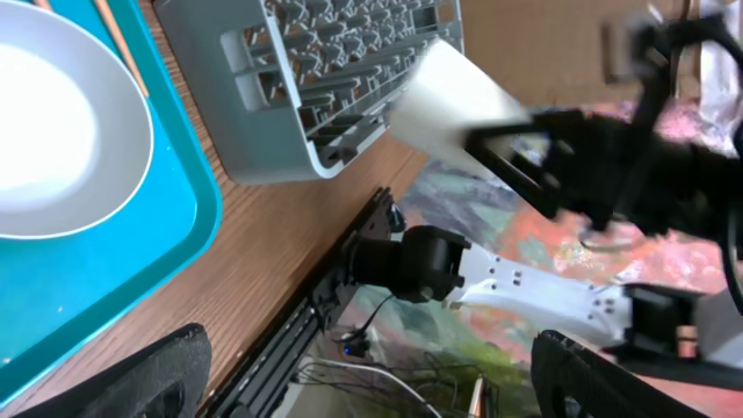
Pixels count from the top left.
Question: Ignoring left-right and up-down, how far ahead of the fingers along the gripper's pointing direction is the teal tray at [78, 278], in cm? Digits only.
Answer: 13.5

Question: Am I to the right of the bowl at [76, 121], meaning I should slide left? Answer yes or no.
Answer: Yes.

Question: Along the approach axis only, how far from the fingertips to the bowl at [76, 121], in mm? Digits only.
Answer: 173

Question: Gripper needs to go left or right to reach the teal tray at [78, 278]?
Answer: left

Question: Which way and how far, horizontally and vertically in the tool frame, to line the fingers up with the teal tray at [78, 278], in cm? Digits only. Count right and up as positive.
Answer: -19.9, -8.1

